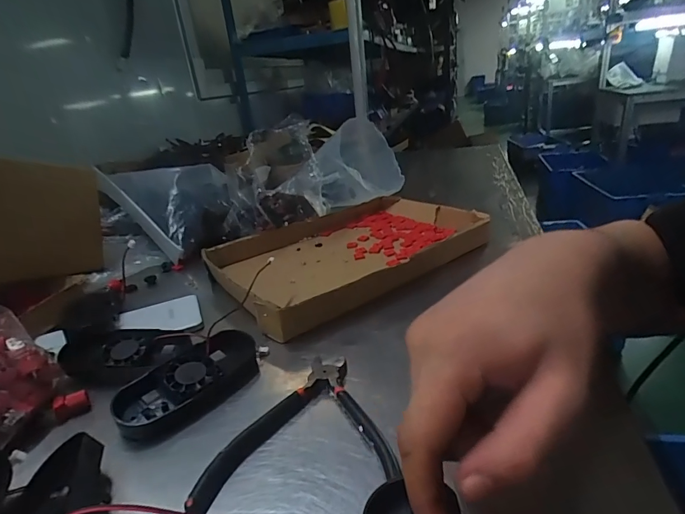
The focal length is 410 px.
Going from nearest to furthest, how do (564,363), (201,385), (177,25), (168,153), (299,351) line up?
(564,363) < (201,385) < (299,351) < (168,153) < (177,25)

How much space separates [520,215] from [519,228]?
4.8 centimetres

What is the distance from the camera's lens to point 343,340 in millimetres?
370

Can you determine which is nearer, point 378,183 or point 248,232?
point 248,232

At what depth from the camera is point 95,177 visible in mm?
610

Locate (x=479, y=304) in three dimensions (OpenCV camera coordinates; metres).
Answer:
(0.060, 0.021, 0.179)

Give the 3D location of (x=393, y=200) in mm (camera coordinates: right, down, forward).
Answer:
(85, -95, 684)

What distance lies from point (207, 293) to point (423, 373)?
1.547 feet

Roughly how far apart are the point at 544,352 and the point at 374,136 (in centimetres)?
67.1

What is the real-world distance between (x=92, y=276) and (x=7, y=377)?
0.243 metres

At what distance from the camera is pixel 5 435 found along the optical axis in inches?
11.37

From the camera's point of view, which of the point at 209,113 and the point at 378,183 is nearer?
the point at 378,183

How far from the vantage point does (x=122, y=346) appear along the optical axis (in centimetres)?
37.3

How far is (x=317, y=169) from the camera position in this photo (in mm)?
612

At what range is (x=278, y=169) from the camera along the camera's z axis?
3.479 feet

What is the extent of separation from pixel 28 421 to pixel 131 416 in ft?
0.253

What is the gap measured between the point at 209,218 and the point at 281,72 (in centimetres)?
133.8

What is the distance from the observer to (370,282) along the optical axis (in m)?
0.416

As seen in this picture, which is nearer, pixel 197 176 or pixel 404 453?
pixel 404 453

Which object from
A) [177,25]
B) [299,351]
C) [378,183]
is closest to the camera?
[299,351]

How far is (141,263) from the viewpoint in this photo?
57.9 centimetres

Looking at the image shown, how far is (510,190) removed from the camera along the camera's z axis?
2.460 feet

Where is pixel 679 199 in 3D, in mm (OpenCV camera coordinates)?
(1811, -311, 2185)
